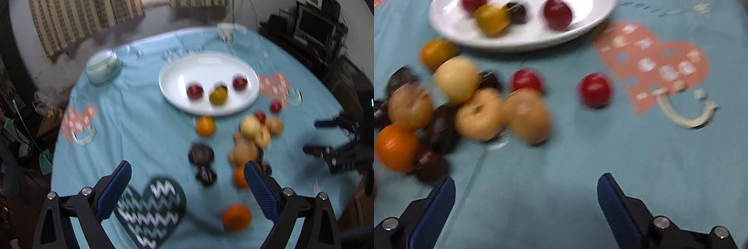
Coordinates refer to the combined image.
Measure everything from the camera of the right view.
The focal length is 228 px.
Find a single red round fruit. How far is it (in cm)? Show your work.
Location: (595, 89)
Endpoints: (592, 73), (599, 108)
Apparent span = sqrt((599 - 592)^2 + (108 - 73)^2) = 36 px
Real span: about 3.3 cm
Depth = focal length * real span / apparent span = 228 * 3.3 / 36 = 20.9 cm
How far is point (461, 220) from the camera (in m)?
0.169
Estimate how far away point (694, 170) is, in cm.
16.6
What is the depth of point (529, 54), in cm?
24.5
